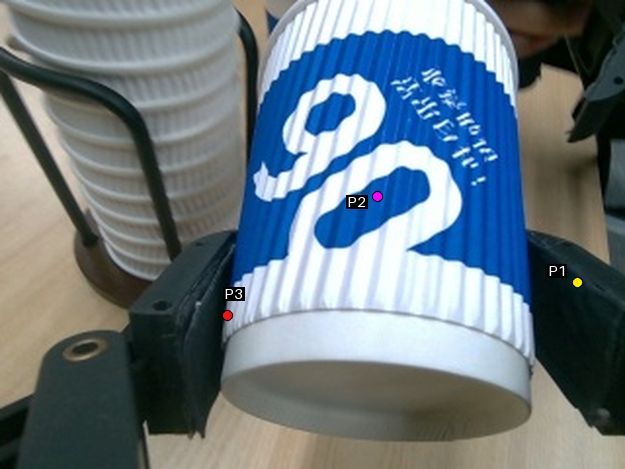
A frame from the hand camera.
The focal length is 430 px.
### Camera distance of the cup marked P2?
6 cm

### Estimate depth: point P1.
7 cm

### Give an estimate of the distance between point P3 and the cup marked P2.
3 cm

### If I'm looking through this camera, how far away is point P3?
7 cm

